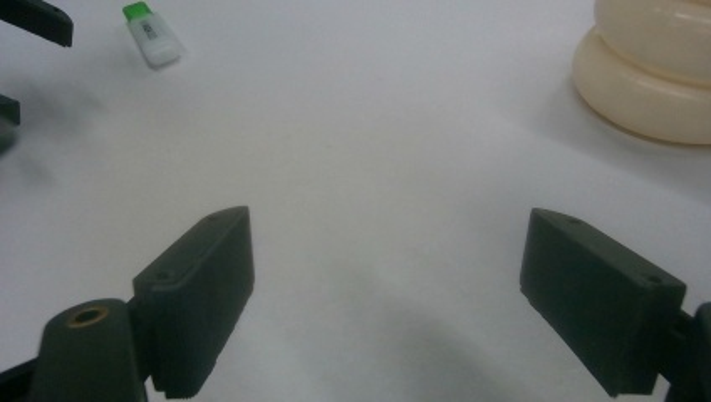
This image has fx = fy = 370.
[request] distance camera the spot at pixel column 284, row 278
a. 16.3 centimetres
b. 9.2 centimetres
[reply] a
[request] I'd like to know the distance between the spot at pixel column 621, row 34 and the spot at pixel column 399, row 335.
a. 17.2 centimetres
b. 28.2 centimetres
c. 10.5 centimetres
[reply] a
[request] Distance of the spot at pixel column 284, row 230 relative to the spot at pixel column 683, row 196?
a. 7.0 centimetres
b. 18.8 centimetres
c. 30.8 centimetres
d. 11.5 centimetres
[reply] b
[request] Next: the spot at pixel column 185, row 206 or the spot at pixel column 399, row 335, which is closer to the camera?
a. the spot at pixel column 185, row 206
b. the spot at pixel column 399, row 335
[reply] b
[request] i need the depth for the spot at pixel column 621, row 34
a. 7.7 centimetres
b. 11.4 centimetres
c. 17.0 centimetres
[reply] c
[request] Depth-wise, which is further back, the spot at pixel column 284, row 230 or the spot at pixel column 572, row 265?
a. the spot at pixel column 284, row 230
b. the spot at pixel column 572, row 265
[reply] a
[request] Find the distance between the spot at pixel column 683, row 196 and the camera.
a. 16.7 centimetres
b. 24.7 centimetres
c. 7.7 centimetres
d. 11.3 centimetres
[reply] a
